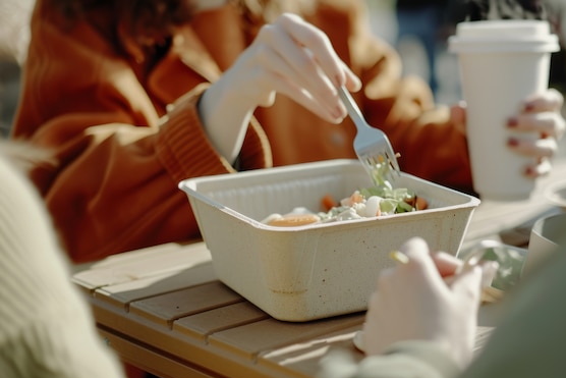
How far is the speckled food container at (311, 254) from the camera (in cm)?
90.7
